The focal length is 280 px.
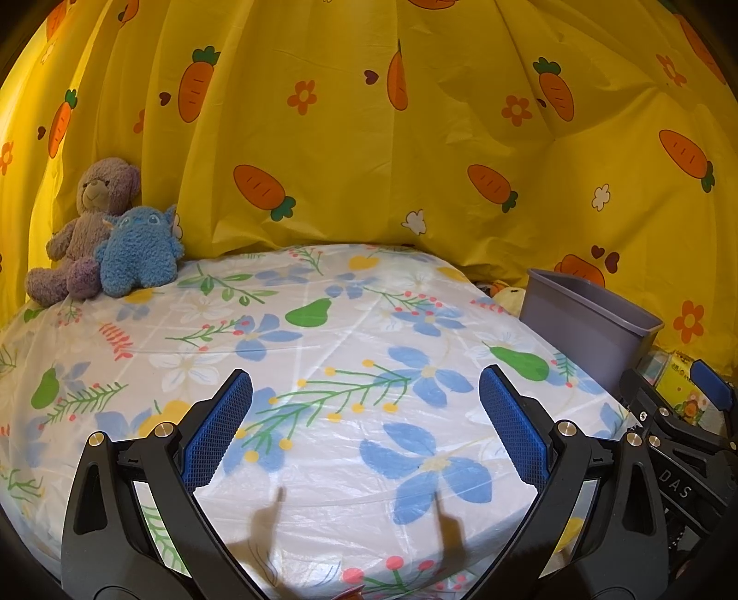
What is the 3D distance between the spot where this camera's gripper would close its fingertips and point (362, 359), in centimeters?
17.8

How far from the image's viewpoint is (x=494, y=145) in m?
0.583

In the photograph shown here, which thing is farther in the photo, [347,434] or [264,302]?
[264,302]

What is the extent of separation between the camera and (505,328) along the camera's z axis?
37.7cm

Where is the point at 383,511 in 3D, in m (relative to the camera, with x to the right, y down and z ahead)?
(0.013, 0.146, 0.147)

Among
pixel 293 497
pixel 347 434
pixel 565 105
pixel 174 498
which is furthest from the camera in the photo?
pixel 565 105

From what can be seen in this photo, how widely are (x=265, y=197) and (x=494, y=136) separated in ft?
1.889

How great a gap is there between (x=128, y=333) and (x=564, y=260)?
35.08 inches

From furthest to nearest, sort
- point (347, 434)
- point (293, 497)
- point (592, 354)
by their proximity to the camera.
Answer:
1. point (592, 354)
2. point (347, 434)
3. point (293, 497)

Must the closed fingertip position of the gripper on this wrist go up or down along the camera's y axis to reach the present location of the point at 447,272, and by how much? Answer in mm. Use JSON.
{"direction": "up", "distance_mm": 77}

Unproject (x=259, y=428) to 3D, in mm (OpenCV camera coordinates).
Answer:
(-87, 111, 202)

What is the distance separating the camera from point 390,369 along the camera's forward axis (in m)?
0.292

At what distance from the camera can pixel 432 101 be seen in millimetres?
539

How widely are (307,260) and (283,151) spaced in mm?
249

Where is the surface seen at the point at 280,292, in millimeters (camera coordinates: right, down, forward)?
(-139, -2, 447)

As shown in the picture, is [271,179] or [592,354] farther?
[271,179]

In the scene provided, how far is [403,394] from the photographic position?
0.843 feet

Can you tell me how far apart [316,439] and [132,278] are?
45.9cm

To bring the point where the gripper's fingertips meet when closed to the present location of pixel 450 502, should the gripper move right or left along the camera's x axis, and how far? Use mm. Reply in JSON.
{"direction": "right", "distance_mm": 61}

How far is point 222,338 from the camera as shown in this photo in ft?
1.035

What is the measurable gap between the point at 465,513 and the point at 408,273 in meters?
0.419

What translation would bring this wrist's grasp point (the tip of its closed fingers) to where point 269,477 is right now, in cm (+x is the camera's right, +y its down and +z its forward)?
(-6.9, 9.7, 3.2)

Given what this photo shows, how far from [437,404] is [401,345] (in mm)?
101

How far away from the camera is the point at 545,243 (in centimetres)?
64.2

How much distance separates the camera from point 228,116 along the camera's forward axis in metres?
0.418

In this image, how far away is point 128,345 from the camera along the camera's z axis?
26.9 cm

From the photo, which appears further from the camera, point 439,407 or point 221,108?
point 221,108
